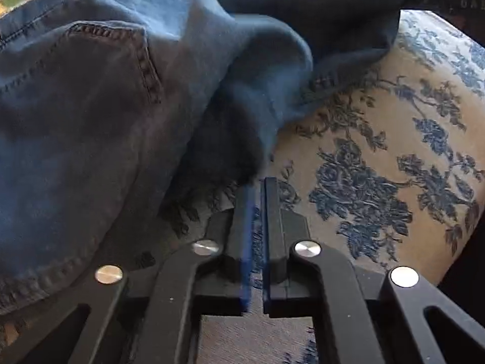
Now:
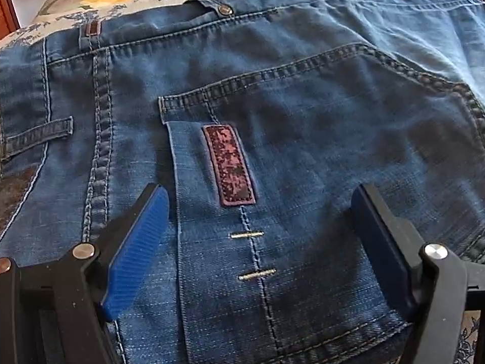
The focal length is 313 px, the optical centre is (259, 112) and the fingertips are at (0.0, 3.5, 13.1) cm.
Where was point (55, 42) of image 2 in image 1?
out of view
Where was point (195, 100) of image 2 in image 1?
out of view
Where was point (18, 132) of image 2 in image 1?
out of view
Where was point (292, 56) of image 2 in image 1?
[29, 63]
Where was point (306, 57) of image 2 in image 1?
[36, 59]
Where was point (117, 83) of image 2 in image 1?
out of view
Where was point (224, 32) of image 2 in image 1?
out of view
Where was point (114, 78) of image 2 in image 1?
out of view
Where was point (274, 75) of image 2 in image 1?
[13, 85]
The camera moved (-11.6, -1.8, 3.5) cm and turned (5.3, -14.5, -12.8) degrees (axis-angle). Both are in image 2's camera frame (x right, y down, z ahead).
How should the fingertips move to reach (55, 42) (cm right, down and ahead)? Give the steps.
Same point in image 1: out of view, so can't triangulate
Depth by eye ≈ 17.4 cm
Right of the camera ≈ -13.7 cm
Down from the camera ≈ -4.7 cm
Offset = (right, down, depth) − fingertips = (-13.7, -4.7, 17.4) − (0.0, 3.5, 13.1) = (-13.7, -8.2, 4.3) cm
Between the fingers? no
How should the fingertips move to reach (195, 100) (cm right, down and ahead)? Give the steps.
Same point in image 1: out of view, so can't triangulate
Depth by eye ≈ 14.8 cm
Right of the camera = (x − centre x) × depth ÷ focal length = (195 − 259) × 14.8 ÷ 313 = -3.0 cm
Down from the camera = (y − centre y) × depth ÷ focal length = (100 − 112) × 14.8 ÷ 313 = -0.6 cm
Offset = (right, down, depth) − fingertips = (-3.0, -0.6, 14.8) − (0.0, 3.5, 13.1) = (-3.0, -4.1, 1.7) cm
Between the fingers? no
